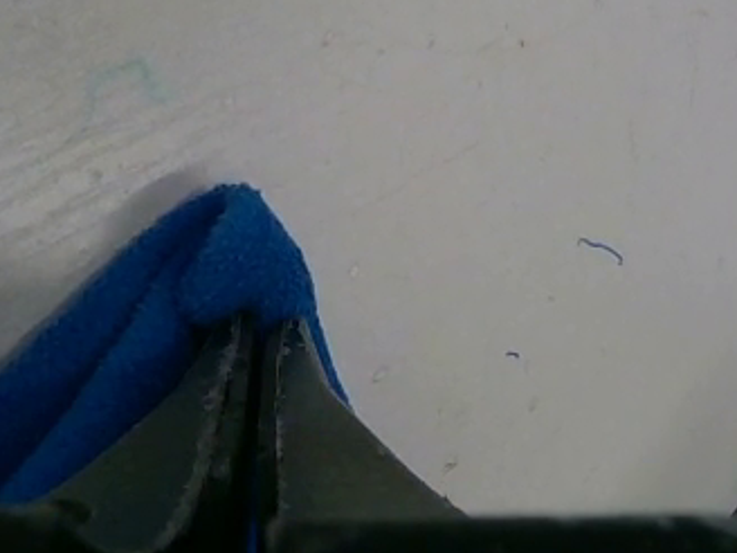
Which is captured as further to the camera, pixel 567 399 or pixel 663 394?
pixel 663 394

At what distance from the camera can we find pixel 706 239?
28.9 centimetres

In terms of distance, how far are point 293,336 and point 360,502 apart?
57 mm

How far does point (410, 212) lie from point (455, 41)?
1.55 inches

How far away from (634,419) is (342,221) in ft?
0.456

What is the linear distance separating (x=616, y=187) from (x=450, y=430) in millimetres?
86

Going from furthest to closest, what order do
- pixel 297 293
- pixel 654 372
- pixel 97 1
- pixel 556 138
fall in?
pixel 654 372, pixel 556 138, pixel 297 293, pixel 97 1

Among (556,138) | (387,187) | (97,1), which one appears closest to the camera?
(97,1)

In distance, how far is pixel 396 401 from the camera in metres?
0.197

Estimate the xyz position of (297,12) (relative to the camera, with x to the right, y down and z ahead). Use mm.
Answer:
(-13, -50, 161)

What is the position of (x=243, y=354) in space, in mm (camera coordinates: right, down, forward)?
(-17, 11, 123)

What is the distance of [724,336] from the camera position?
0.309 metres

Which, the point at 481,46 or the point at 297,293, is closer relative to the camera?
the point at 297,293

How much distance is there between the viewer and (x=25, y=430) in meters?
0.134

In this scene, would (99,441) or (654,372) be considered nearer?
(99,441)

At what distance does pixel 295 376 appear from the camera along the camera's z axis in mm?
113

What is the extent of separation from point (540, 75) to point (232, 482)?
0.518 ft

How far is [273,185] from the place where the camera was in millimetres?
163

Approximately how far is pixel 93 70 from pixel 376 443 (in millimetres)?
78

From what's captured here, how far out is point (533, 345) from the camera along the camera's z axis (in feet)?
0.756

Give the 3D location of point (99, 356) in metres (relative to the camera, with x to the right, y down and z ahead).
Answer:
(-0.043, 0.013, 0.141)

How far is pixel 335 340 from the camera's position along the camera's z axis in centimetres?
18.1

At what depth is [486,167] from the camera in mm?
206
